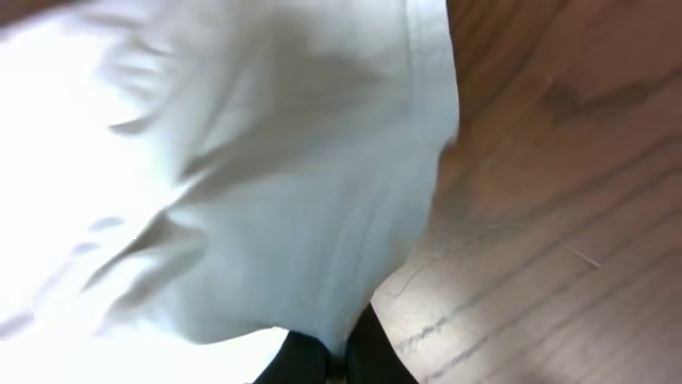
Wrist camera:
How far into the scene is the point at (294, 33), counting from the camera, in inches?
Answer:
6.8
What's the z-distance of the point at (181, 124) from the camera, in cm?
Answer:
18.4
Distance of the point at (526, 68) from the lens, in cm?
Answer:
15.9
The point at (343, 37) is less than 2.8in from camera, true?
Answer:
No
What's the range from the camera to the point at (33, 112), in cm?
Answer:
19.7
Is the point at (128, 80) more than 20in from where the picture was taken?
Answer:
No
